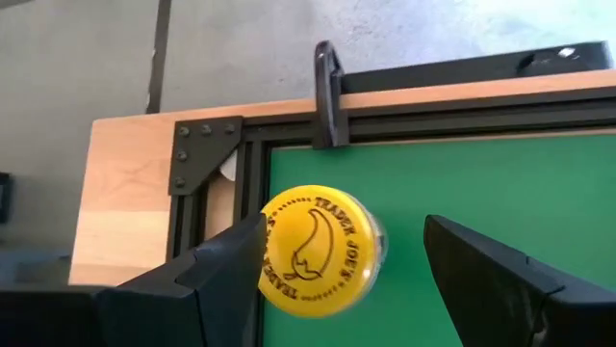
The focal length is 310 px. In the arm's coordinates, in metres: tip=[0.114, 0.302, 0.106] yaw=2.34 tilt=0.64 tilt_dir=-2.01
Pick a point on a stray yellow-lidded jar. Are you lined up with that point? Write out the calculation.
Stray yellow-lidded jar: at (316, 252)
Where the gripper would land if it went straight down: (340, 231)
Offset right in the picture ≈ -0.010 m
Offset up in the picture ≈ -0.007 m
Picture right, in the arm's axes = (cos(yaw), sin(yaw)) = (cos(2.34), sin(2.34)) = (-0.696, 0.718)
Picture up, in the arm's axes = (-sin(yaw), cos(yaw)) = (-0.718, -0.696)
Move = offset right × picture right + offset up × picture up = -0.010 × (-0.696, 0.718) + (-0.007) × (-0.718, -0.696) = (0.012, -0.002) m
Target = tip + move = (0.114, 0.302) + (0.012, -0.002) = (0.126, 0.300) m
Length of the move = √(0.012² + (-0.002)²) = 0.012 m
Lined up (within 0.02 m)? 0.012 < 0.02, so yes
